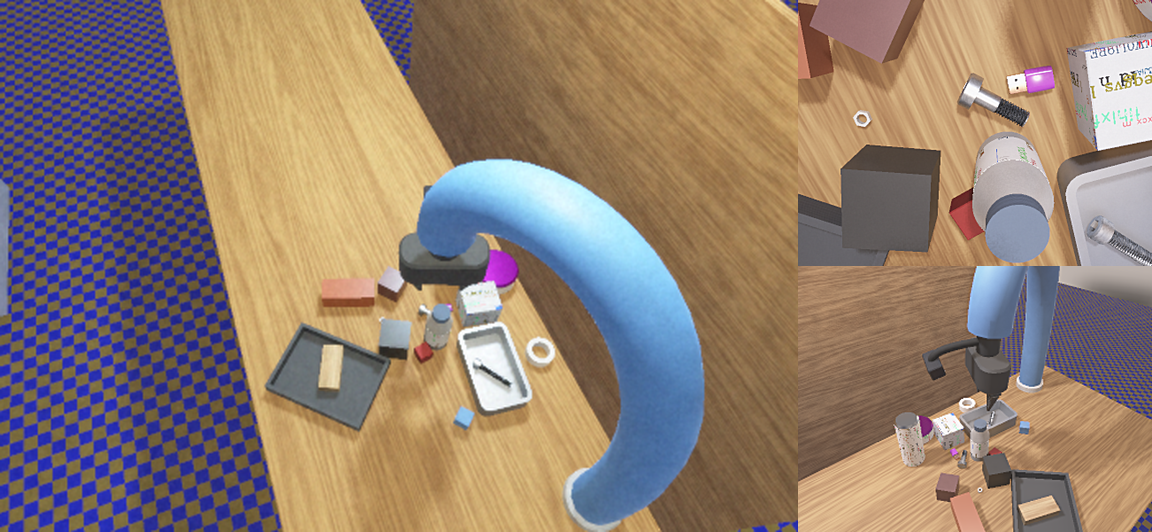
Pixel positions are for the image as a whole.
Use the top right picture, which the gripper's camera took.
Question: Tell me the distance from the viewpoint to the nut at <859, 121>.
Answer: ~28.0 cm

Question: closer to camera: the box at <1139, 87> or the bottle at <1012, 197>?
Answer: the bottle

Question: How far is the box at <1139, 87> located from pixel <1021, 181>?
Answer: ~8.6 cm

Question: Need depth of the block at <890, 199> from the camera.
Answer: ~24.1 cm

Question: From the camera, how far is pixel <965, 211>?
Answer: ~27.0 cm

